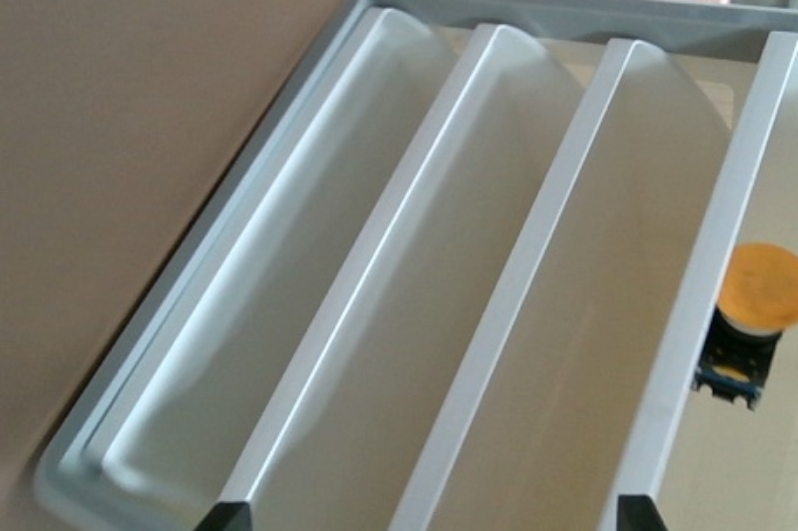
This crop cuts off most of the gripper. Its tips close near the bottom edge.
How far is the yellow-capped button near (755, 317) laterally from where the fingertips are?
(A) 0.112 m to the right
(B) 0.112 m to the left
A
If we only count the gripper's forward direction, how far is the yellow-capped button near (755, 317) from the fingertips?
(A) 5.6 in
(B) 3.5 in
B
